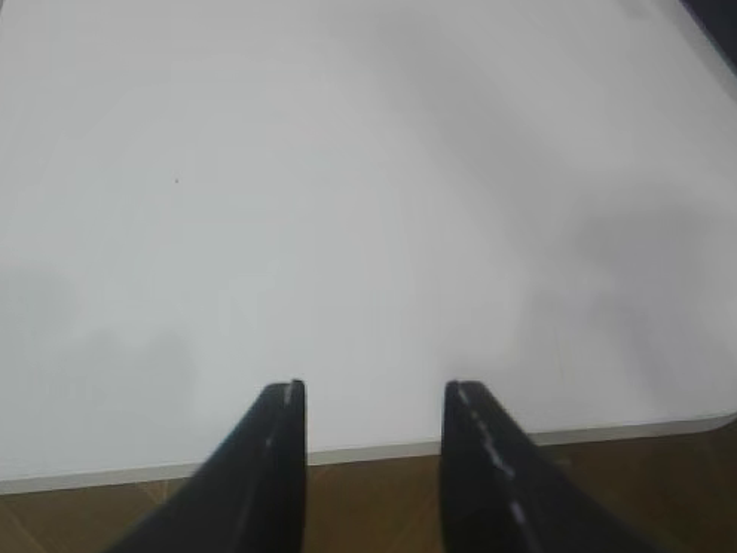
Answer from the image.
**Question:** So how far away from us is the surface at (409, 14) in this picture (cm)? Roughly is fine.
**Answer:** 54

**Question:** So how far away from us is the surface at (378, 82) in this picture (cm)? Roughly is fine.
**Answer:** 50

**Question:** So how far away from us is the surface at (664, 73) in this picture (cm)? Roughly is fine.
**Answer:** 51

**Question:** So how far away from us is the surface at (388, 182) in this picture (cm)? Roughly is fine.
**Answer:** 45

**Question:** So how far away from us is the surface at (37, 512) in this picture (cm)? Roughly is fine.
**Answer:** 111

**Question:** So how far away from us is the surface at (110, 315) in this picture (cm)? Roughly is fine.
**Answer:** 39

